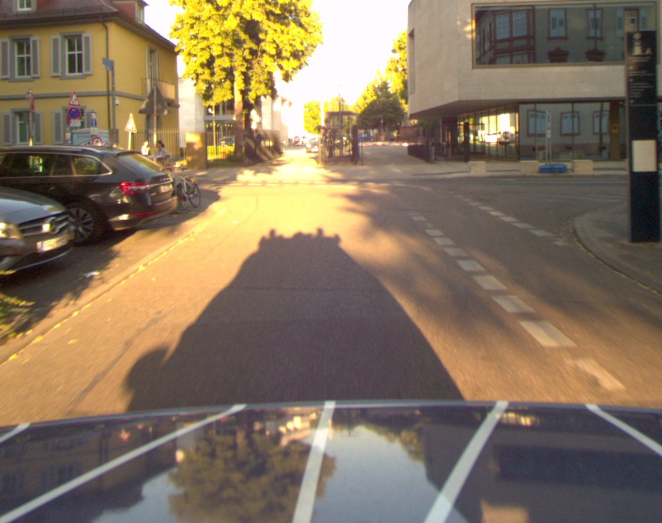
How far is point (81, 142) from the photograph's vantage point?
70.0 feet

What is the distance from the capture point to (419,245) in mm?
7949

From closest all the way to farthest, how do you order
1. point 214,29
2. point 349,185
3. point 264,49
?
point 349,185
point 214,29
point 264,49

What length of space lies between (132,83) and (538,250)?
988 inches

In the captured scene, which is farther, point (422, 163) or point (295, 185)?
point (422, 163)

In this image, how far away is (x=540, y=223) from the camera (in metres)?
9.73

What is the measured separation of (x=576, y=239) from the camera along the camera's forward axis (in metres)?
7.83

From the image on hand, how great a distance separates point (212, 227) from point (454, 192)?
7509 millimetres

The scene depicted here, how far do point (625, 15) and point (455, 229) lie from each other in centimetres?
3297

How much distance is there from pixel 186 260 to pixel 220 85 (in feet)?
75.6

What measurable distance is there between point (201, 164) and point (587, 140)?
29.5 metres

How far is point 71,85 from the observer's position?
81.0ft

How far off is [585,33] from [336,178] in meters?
23.2

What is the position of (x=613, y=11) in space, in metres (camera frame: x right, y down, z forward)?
(19.31, -16.72, 31.80)

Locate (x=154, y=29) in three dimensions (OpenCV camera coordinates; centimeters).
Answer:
(-1208, -1558, 3229)

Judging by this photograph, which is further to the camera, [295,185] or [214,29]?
[214,29]

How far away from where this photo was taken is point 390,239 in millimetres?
8370

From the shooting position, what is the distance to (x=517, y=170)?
2151 centimetres

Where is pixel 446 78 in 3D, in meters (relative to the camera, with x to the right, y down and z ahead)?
(5.65, -8.80, 23.50)

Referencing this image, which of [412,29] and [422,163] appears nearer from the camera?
[422,163]

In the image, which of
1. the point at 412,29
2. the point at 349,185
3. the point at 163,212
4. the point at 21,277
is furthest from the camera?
the point at 412,29

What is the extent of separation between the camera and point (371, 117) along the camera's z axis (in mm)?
67454

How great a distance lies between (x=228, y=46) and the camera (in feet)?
83.9
